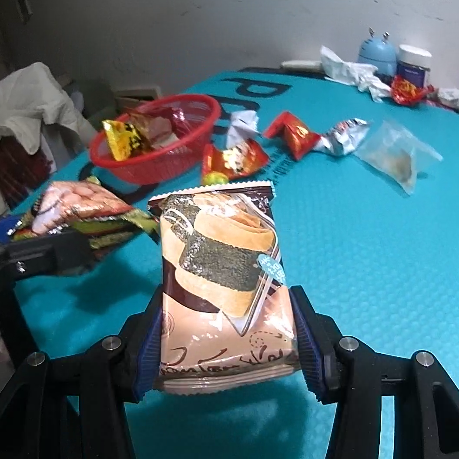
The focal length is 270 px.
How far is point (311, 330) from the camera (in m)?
0.084
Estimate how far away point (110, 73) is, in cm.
105.5
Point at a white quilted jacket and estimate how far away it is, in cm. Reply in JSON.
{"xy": [29, 97], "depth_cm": 56.2}
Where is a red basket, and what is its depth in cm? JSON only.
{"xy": [162, 164], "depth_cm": 28.0}
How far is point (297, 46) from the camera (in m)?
0.536
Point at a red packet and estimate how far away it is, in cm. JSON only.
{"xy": [295, 132], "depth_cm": 29.5}
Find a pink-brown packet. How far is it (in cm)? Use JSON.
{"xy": [227, 333], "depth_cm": 9.6}
